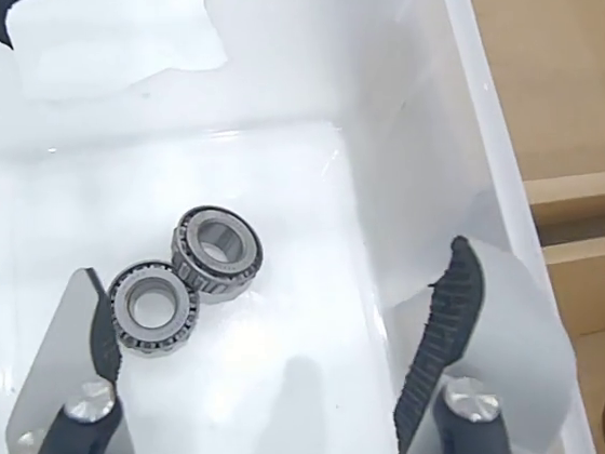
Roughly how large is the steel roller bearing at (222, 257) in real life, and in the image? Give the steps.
True size: about 3.6 cm
Opposite edges: (177, 227), (253, 277)
Apparent size = sqrt((253 - 177)^2 + (277 - 227)^2) = 91 px
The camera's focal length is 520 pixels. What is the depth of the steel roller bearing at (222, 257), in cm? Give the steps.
Distance = focal length * true size / apparent size = 520 * 3.6 / 91 = 20.6 cm
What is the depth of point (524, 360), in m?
0.087
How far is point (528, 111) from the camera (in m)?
0.256
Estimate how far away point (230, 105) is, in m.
0.231
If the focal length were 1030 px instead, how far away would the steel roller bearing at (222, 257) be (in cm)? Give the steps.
Distance = focal length * true size / apparent size = 1030 * 3.6 / 91 = 40.7 cm
